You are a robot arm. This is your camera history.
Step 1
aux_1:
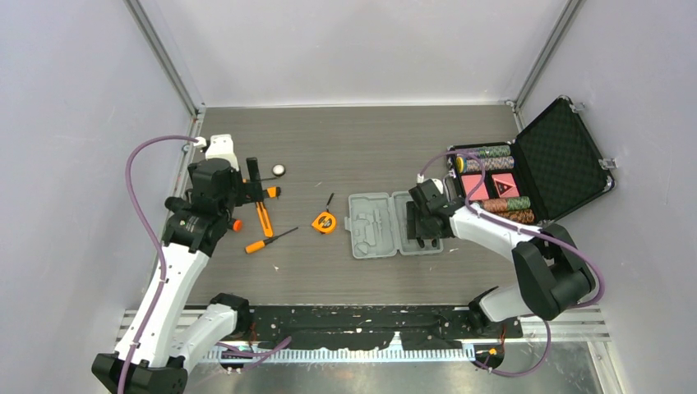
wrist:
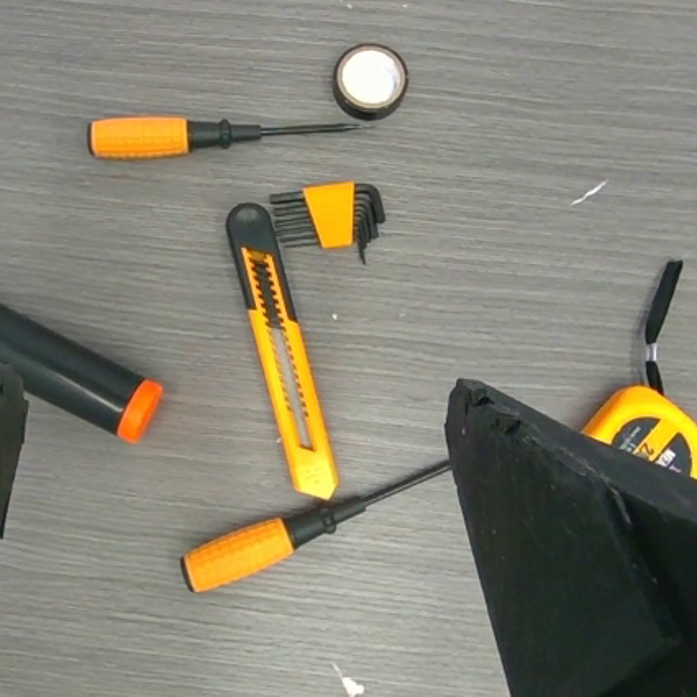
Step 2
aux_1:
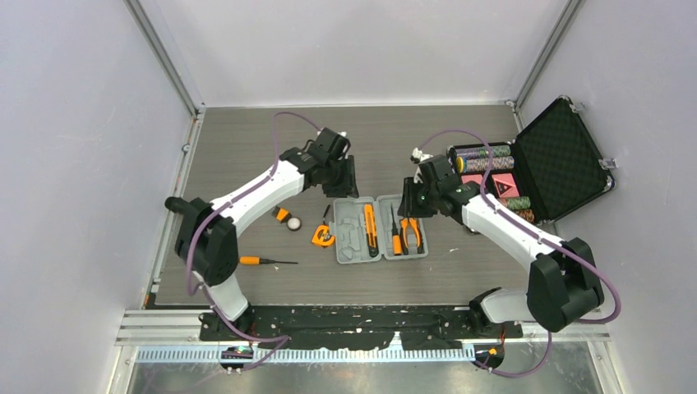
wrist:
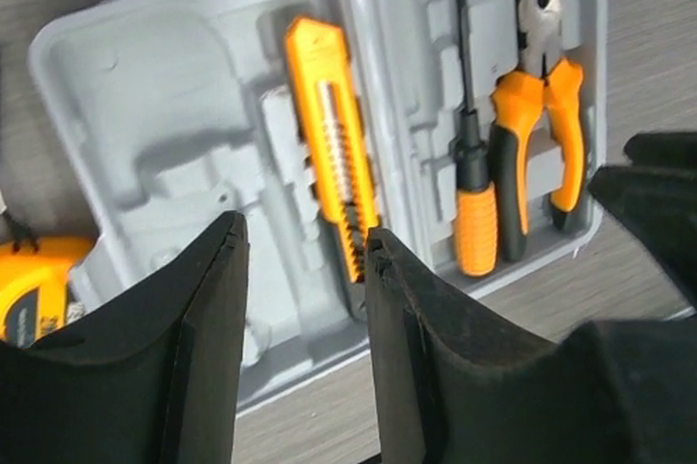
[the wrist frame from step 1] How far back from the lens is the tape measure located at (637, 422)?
13.8 inches.
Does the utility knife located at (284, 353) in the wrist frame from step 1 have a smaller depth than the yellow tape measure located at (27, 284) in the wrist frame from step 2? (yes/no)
No.
